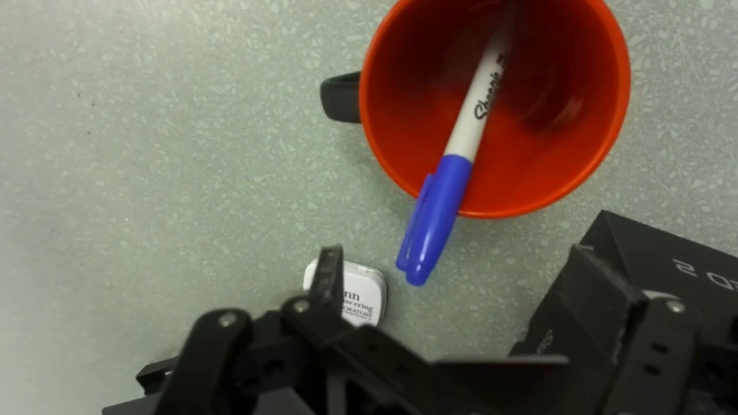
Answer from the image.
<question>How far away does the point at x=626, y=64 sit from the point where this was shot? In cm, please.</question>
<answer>11.9</answer>
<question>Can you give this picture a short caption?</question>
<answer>A blue-capped Sharpie rests in a red-orange mug on a speckled surface.</answer>
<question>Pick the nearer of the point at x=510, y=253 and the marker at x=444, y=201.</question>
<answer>marker at x=444, y=201</answer>
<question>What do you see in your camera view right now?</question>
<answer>I see a mug with a red-orange inside and a dark handle holding a blue-capped Sharpie, with a small white tin, a black box and dark gripper parts nearby on a speckled pale surface.</answer>
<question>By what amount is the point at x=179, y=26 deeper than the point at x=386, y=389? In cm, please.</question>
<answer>18.6</answer>
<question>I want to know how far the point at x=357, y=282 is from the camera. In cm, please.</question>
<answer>29.4</answer>
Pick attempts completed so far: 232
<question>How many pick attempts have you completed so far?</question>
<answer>I have completed 232 pick attempts so far.</answer>
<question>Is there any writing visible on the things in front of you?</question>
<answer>Yes, there is.</answer>
